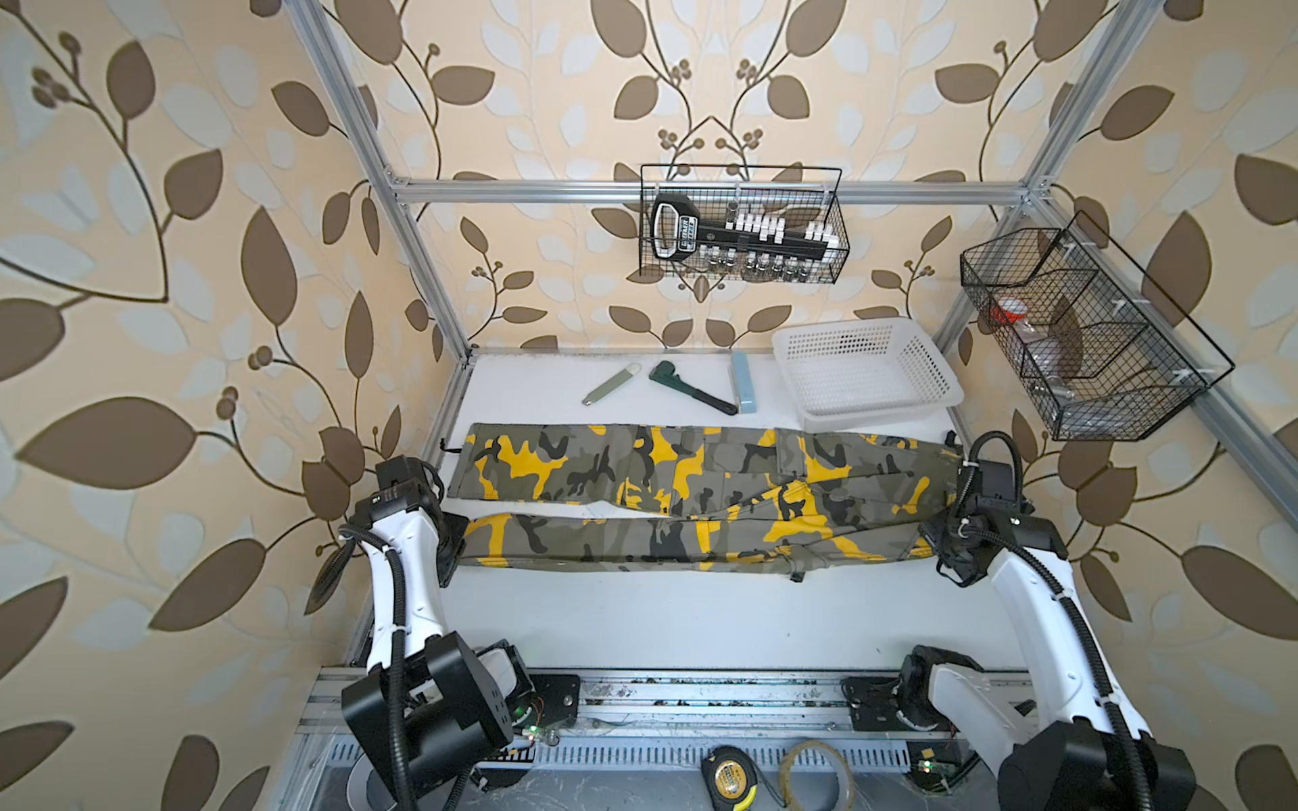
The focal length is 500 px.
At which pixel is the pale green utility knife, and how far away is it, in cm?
(610, 384), 116.4 cm
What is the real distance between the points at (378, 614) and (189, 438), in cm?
34.9
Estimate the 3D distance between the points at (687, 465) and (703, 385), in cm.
21.6
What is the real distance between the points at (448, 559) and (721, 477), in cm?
51.9
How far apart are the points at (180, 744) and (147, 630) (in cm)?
15.0
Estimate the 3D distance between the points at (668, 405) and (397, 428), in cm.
56.3
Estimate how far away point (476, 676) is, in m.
0.415
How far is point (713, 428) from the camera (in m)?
1.085
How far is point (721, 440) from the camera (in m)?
1.067
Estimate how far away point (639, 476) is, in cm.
100.9
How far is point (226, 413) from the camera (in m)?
0.620
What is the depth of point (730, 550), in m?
0.899
